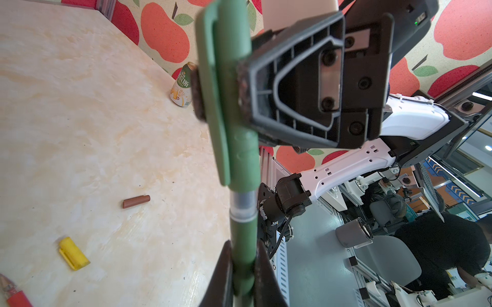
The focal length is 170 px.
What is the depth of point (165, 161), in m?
0.387
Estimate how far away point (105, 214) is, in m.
0.261
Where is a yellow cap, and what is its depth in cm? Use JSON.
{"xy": [74, 257], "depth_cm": 20.9}
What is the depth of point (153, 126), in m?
0.420
